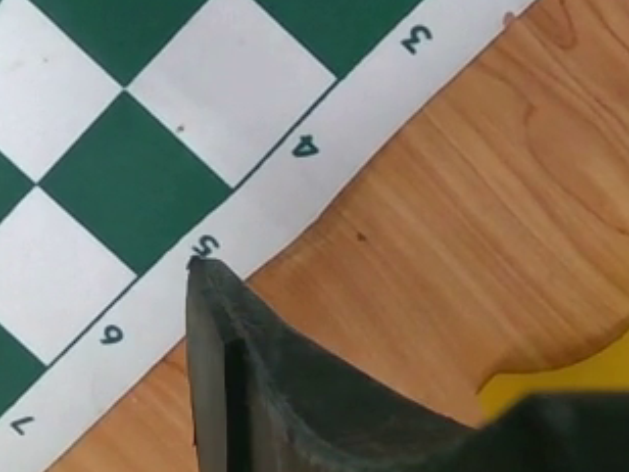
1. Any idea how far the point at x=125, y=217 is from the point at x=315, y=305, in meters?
Roughly 0.055 m
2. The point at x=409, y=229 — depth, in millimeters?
Roughly 233 mm
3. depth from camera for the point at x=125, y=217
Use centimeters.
Roughly 22.4 cm
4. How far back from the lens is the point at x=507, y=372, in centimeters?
Roughly 24.6 cm
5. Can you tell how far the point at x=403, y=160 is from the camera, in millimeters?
Roughly 227 mm
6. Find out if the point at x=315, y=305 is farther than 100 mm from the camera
Yes
